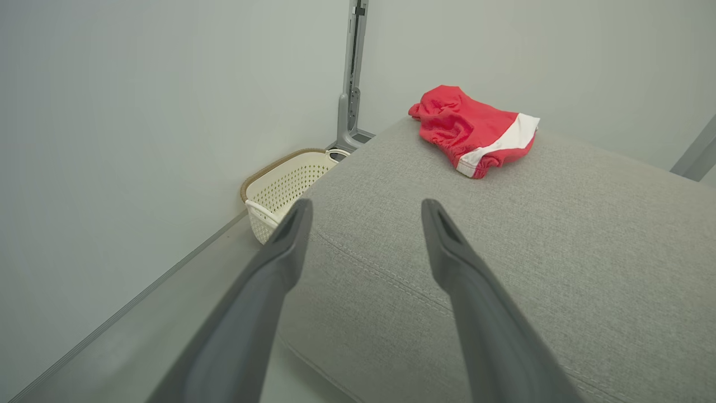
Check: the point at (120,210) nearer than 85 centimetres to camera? yes
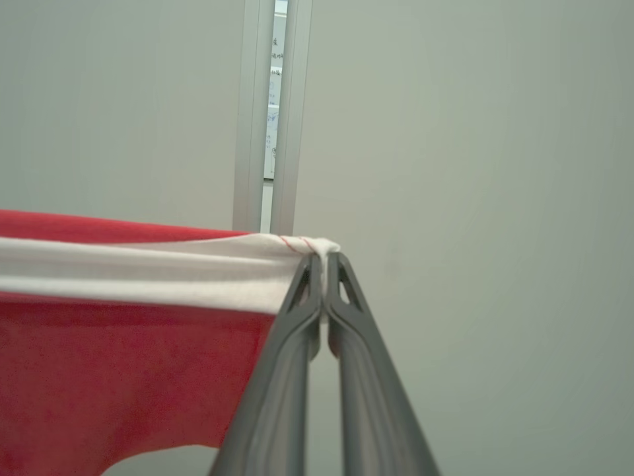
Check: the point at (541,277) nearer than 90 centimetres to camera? yes
